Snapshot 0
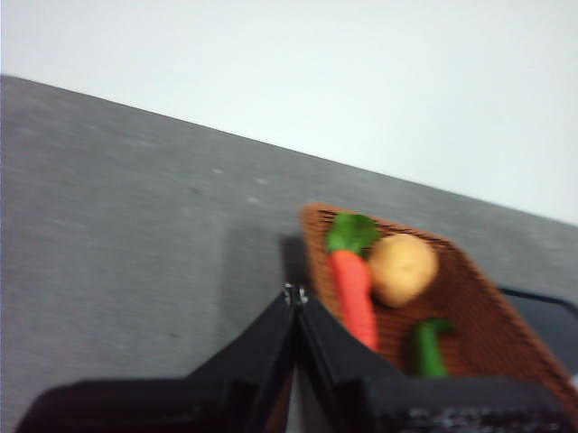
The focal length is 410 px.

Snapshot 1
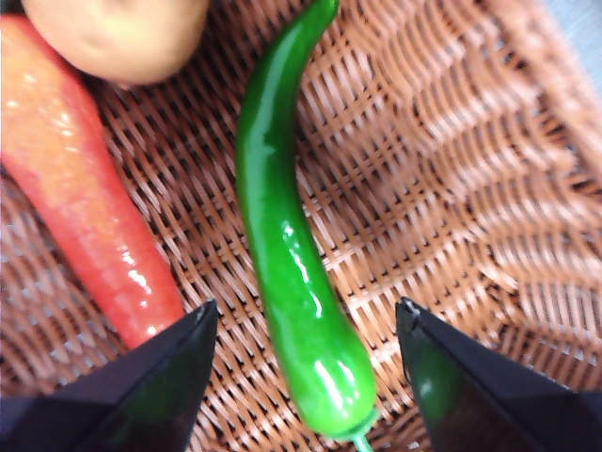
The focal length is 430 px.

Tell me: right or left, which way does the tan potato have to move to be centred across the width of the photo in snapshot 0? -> left
